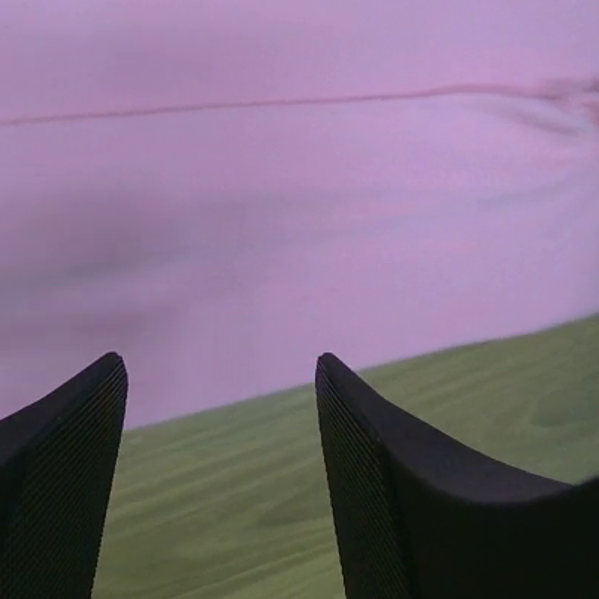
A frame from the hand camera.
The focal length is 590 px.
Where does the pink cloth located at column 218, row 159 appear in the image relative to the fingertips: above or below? Above.
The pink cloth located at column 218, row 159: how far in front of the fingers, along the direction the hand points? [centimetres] About 7.8 centimeters.
